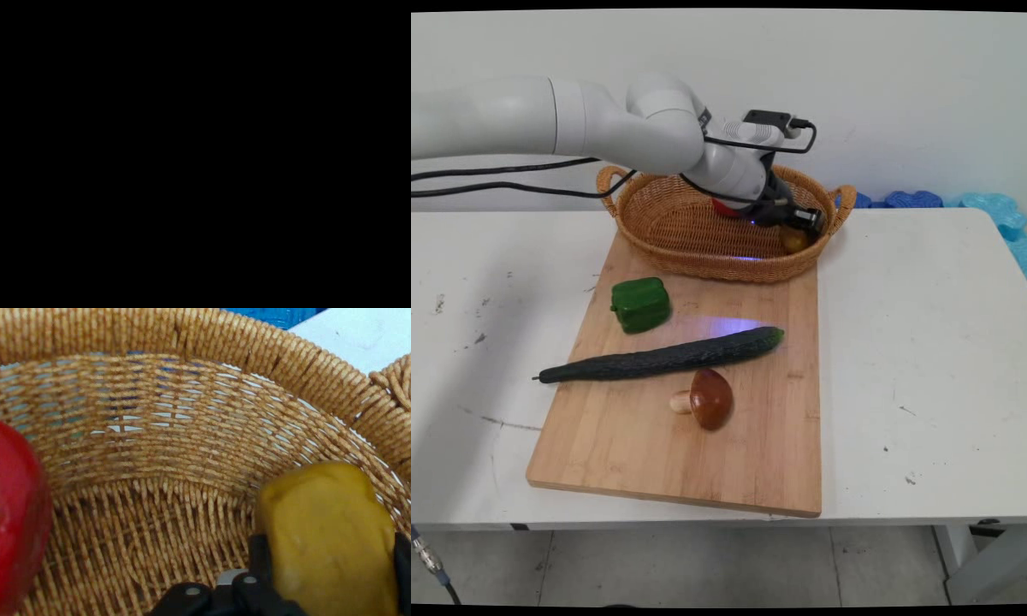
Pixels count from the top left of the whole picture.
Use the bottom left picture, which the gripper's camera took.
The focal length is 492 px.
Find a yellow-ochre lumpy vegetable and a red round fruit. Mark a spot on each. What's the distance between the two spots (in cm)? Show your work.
Yellow-ochre lumpy vegetable: pixel (333, 544), depth ~ 17.5 cm
Red round fruit: pixel (11, 537), depth ~ 15.7 cm
Offset across the image ~ 10.5 cm
Depth offset = 17.5 - 15.7 = 1.8 cm
Total distance = sqrt(offset across the image**2 + depth offset**2) = sqrt(10.5**2 + 1.8**2) = 10.7 cm
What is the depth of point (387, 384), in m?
0.19
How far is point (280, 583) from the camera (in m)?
0.17
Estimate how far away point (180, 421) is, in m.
0.23
